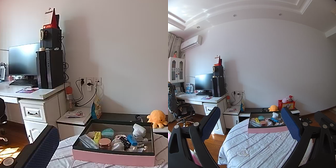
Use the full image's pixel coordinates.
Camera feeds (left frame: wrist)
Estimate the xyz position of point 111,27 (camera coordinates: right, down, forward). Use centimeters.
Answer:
(26.9, -57.7, 156.9)

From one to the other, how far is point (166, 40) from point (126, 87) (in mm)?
635

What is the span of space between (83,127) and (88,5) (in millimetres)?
1253

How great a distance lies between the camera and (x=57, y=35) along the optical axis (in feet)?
5.197

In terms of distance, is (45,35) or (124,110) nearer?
(45,35)

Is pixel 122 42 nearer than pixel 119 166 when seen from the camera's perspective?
No

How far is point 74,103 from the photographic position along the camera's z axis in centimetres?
175.3

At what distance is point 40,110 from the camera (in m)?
1.373

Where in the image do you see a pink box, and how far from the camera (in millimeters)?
(114, 157), 479 millimeters

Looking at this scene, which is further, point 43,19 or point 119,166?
point 43,19

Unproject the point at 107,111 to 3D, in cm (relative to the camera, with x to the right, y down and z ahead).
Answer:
(25.2, 29.7, 173.4)

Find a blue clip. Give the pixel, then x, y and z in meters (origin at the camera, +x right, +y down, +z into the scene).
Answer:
[131,140], at (0.164, 0.204, 0.536)

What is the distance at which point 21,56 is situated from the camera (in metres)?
1.815

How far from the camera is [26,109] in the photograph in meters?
1.426

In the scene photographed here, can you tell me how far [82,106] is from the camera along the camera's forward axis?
5.885 ft

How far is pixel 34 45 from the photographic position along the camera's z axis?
1733mm

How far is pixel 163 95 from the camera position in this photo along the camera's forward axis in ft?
4.918

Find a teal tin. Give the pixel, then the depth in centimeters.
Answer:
(108,133), 63.7 centimeters

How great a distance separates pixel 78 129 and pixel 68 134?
14.7cm

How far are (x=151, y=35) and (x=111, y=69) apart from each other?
0.540 meters
